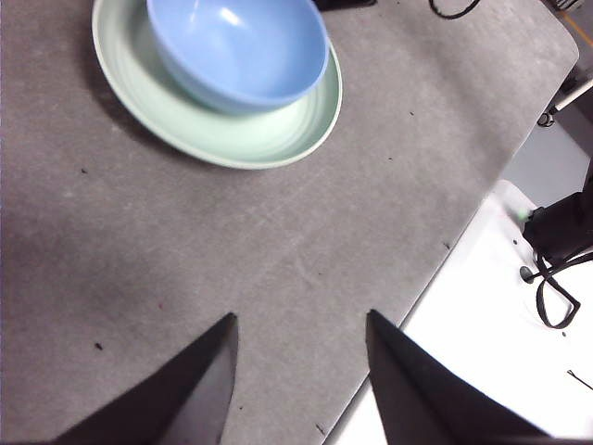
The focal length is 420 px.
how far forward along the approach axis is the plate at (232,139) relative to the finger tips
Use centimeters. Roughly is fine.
25 centimeters
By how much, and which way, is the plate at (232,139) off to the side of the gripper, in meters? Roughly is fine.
0.06 meters left
